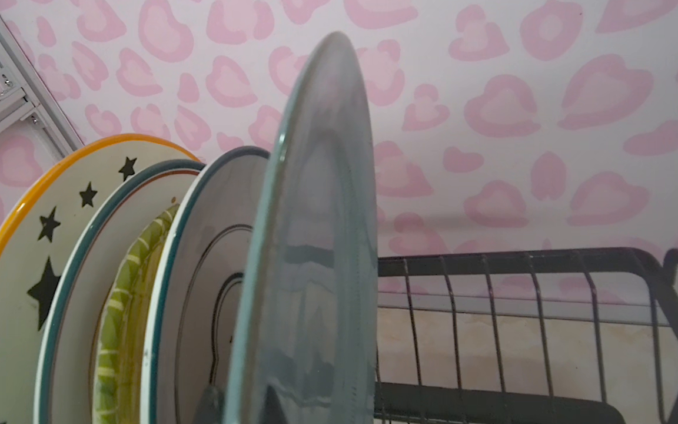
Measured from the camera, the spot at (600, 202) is 47 centimeters away.
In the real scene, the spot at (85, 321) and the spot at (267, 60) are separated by 34 centimeters, point to point.
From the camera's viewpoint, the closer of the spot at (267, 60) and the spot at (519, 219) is the spot at (267, 60).
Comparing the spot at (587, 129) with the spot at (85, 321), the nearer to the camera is the spot at (85, 321).
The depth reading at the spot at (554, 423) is 40 centimeters.
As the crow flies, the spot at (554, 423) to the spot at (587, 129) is 24 centimeters.
